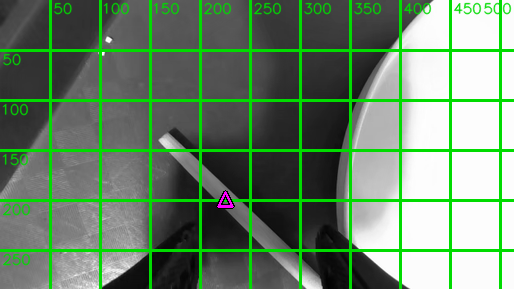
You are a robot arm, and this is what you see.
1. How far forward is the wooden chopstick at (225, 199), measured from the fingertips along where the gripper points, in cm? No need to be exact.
1 cm
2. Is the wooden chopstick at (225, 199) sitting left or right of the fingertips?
left
